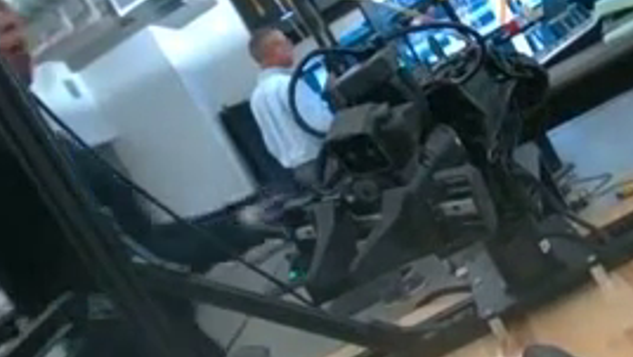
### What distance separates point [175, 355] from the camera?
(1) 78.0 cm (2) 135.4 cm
1

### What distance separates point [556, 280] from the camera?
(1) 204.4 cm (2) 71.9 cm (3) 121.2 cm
2

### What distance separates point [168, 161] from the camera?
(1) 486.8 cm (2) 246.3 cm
1

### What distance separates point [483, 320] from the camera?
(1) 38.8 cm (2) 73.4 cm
2

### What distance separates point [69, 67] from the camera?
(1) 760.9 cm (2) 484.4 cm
2

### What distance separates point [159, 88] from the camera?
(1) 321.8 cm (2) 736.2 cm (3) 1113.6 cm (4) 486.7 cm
4

